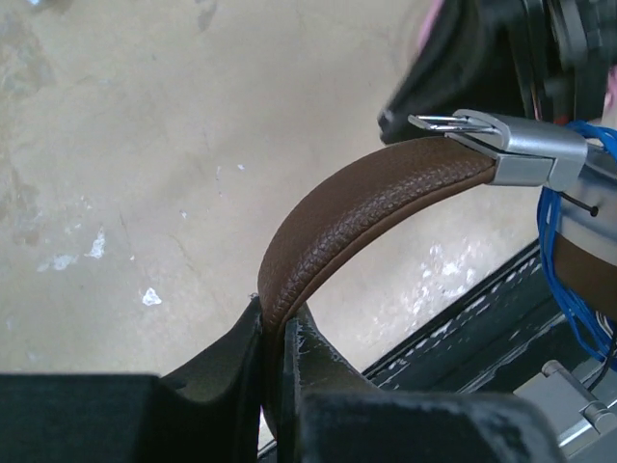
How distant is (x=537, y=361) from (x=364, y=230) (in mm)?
385

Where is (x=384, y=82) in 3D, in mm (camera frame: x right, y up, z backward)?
(76, 148, -414)

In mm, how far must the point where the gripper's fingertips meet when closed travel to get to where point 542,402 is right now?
121

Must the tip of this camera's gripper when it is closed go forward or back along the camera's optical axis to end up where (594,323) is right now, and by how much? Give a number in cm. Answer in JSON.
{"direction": "forward", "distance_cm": 2.0}

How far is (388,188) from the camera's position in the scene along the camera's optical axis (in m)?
0.106

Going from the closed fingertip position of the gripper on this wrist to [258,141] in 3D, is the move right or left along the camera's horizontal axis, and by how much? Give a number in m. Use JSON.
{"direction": "left", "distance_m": 0.039}

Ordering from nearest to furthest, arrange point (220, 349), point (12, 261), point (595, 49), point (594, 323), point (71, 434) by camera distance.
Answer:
point (71, 434) < point (220, 349) < point (595, 49) < point (594, 323) < point (12, 261)

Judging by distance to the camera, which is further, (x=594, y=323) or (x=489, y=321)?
(x=489, y=321)

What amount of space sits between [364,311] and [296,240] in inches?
12.14

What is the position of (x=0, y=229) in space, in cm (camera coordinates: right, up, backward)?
(-29.2, 0.2, -38.7)

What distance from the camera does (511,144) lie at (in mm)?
105

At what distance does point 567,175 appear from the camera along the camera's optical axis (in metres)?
0.112

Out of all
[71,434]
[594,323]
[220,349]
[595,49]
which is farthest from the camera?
[594,323]

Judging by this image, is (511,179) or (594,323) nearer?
(511,179)

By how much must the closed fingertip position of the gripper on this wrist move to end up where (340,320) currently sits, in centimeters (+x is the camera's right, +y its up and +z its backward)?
(4.0, -6.0, -25.6)

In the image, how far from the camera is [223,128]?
1.323ft

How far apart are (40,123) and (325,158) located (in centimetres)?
27.6

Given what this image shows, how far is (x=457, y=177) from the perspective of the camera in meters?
0.105

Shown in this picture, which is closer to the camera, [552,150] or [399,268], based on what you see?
[552,150]

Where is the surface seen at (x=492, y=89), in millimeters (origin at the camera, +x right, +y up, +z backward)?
(76, 59, -171)

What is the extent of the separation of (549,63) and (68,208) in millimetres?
400

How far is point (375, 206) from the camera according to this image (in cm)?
10.5

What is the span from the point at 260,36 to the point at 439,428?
0.434 meters

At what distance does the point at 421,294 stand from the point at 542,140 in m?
0.319

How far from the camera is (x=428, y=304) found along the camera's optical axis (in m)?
0.409

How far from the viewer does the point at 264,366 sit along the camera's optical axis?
0.304ft

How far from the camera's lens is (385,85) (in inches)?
16.31
